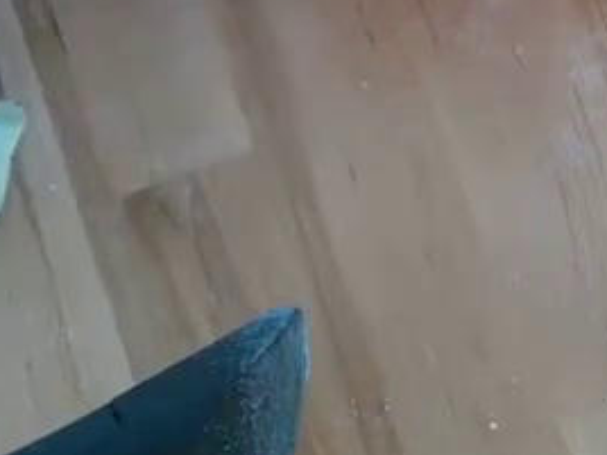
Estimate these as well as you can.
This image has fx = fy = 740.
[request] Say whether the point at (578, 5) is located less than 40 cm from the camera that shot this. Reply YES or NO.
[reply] YES
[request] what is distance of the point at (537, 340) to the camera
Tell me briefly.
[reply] Around 16.7 cm.
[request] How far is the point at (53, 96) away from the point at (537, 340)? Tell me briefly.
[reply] The distance is about 13.2 cm.
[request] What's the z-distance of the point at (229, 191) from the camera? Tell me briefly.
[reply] Around 18.5 cm.
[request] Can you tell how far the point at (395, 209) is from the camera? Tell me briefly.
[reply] I'd say 17.8 cm.
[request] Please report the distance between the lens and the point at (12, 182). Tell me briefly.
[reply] I'd estimate 19.5 cm.
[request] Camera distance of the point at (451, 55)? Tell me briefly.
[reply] It's roughly 18.1 cm from the lens.
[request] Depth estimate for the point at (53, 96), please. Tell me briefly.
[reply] Approximately 19.6 cm.
